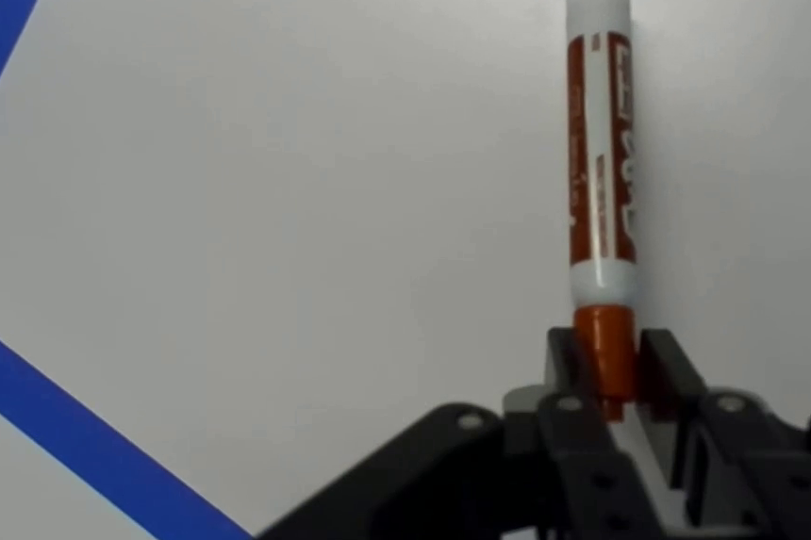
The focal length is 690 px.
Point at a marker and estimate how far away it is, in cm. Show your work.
Pixel: (602, 245)
Edges: (569, 199), (633, 198)
Size in pixels = √((633 - 569)² + (199 - 198)²) = 64 px
True size ≈ 1.6 cm
Depth = focal length × true size / size in pixels = 690 × 1.6 / 64 = 17.2 cm
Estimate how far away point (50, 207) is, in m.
0.251
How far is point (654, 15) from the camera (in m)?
0.204
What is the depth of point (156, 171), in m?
0.241
